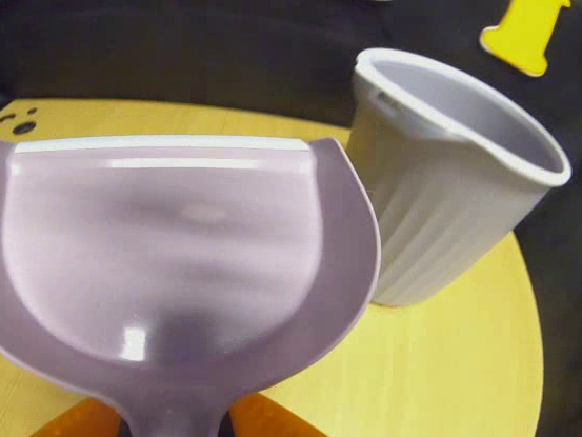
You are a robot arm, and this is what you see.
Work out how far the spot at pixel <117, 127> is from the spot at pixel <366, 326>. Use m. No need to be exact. 0.54 m
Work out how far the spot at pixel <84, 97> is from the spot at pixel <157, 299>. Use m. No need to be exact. 0.57 m
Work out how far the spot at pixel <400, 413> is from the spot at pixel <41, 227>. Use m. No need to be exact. 0.39 m
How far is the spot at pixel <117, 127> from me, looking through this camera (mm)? 526 mm
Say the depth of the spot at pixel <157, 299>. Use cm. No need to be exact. 15 cm
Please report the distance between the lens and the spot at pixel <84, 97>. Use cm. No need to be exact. 51 cm
